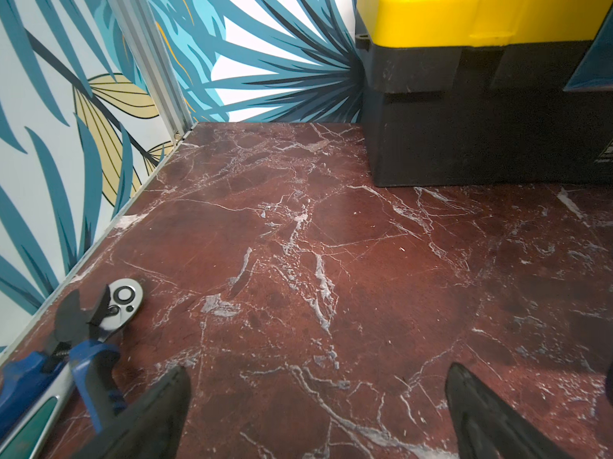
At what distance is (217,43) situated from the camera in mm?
379

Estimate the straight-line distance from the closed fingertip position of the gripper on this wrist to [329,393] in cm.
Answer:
8.2

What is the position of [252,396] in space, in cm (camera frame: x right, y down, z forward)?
(-3.4, 9.9, 16.5)

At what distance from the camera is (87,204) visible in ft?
1.057

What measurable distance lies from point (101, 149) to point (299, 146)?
0.250 metres

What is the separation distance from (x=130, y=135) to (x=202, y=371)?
34.8 centimetres

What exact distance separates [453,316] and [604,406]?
0.287 feet

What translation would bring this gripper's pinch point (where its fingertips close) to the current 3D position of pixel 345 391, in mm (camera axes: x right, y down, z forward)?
(20, 46, 67)

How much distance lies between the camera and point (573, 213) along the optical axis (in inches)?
9.57

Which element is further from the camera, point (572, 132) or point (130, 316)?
point (572, 132)

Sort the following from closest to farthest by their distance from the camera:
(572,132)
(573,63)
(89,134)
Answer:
(573,63), (572,132), (89,134)

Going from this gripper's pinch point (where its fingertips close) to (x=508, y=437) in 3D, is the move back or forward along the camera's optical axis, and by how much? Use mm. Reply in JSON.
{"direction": "back", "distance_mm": 33}

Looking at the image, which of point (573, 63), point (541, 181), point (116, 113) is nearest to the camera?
point (573, 63)

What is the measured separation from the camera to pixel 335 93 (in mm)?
398

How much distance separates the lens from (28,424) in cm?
14.9

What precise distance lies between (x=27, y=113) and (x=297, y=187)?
26.8 cm

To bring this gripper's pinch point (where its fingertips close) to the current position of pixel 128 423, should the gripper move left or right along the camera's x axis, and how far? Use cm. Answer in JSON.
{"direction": "left", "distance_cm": 5.1}

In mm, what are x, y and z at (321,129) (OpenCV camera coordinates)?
(23, -140, 382)

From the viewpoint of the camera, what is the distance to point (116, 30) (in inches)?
13.81

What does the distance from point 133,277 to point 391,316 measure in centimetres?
22.0

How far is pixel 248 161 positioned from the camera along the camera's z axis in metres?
0.340

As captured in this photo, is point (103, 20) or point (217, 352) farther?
point (103, 20)

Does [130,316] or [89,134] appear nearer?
[130,316]

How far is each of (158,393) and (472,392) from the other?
3.78 inches

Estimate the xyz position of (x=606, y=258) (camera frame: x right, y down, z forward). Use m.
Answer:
(0.255, 0.023, 0.208)

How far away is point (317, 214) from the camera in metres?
0.267

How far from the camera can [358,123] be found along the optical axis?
0.422 m
